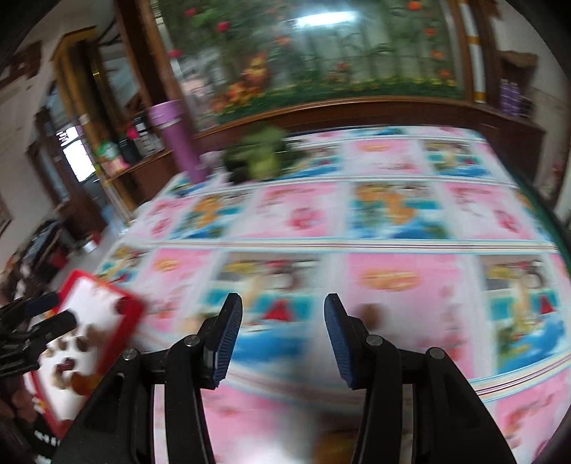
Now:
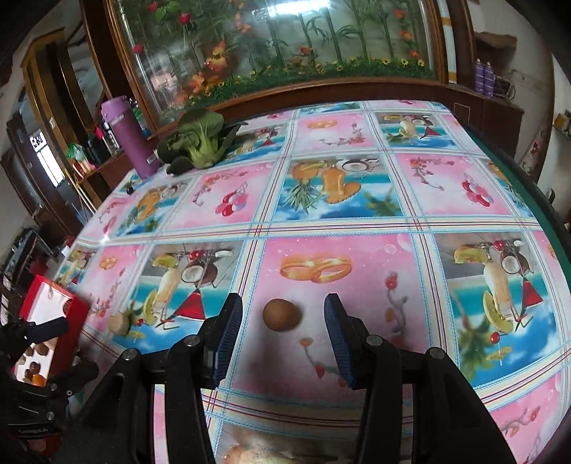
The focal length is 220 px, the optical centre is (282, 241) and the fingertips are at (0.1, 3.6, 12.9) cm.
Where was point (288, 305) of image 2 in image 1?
[368, 311]
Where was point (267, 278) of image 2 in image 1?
[348, 288]
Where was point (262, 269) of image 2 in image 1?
[343, 279]
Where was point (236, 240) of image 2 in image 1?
[315, 253]
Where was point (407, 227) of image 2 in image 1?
[455, 249]
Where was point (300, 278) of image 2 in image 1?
[375, 288]
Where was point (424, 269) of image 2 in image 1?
[469, 283]
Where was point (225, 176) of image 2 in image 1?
[290, 191]
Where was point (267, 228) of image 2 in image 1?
[343, 243]
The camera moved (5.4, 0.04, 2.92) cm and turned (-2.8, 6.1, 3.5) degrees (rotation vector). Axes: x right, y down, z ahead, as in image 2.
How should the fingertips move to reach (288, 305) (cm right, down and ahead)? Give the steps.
Same point in image 1: (368, 311)
Lens distortion: too large to triangulate
Depth ≈ 12.9 cm
Right of the camera ≈ 0.3 cm
Down from the camera ≈ 3.9 cm
From the fingertips = (right, down, depth) − fingertips = (0.3, 3.9, 12.9) − (0.1, 3.6, 12.9) = (0.2, 0.3, 0.0) cm
Is that point where the fingertips would close? yes
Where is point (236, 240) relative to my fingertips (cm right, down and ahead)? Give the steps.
Same point in image 1: (315, 253)
Lens distortion: small
With the camera's turn undone = (315, 253) rotated by (2.8, -6.1, -3.5) degrees = (292, 241)
Disparity in x = 292 − 236 = 56 px
Pixels from centre = 292 − 282 = 10 px
Depth = (focal length × move right − pixels from centre × move ahead) / disparity = (220 × 5.4 − 10 × 2.92) / 56 = (1188 − 29.2) / 56 = 1158.8 / 56 = 20.7 cm
Right of the camera ≈ -4.5 cm
Down from the camera ≈ -0.1 cm
From the fingertips = (right, down, depth) − fingertips = (-4.5, -0.1, 20.7) − (0.1, 3.6, 12.9) = (-4.6, -3.7, 7.8) cm
Is that point where the fingertips would close? no
